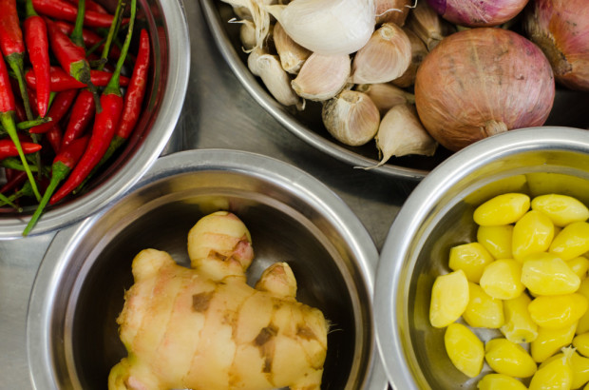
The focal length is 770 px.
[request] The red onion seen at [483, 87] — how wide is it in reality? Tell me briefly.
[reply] I'd put it at 62mm.
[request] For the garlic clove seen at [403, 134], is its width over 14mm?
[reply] Yes
